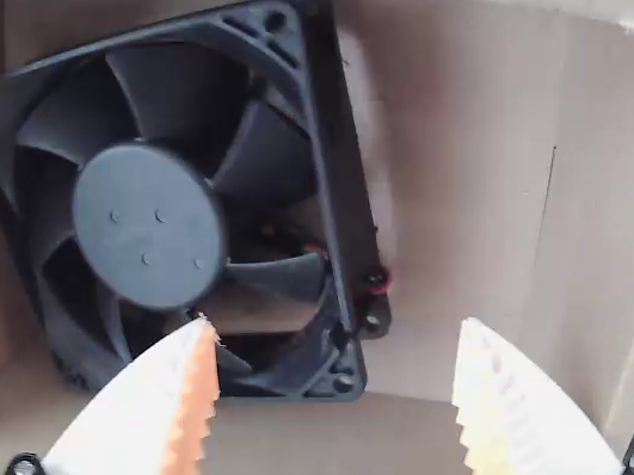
1. Which one is deeper in the image, the spot at [422, 271] or the spot at [133, 118]? Reply in plain English.
The spot at [422, 271].
2. Which one is deeper in the image, the spot at [121, 246] or the spot at [585, 450]? Reply in plain English.
The spot at [121, 246].
3. I want to know how far the spot at [166, 261] is from the camera. Use centimeters. Round it. Reply in plain English.
Somewhere near 15 cm.
4. Give me the depth of the spot at [312, 18]. Use centimeters. Round it. Reply in plain English.
It's 13 cm away.
5. How far into the scene is the spot at [139, 168], counting from the camera (centimeters)? Round it. Reply in plain English.
14 cm.
6. Based on this photo, what's the distance between the spot at [312, 18] and the spot at [139, 168] (centimeters)? Round it. Reply in plain English.
I get 5 cm.
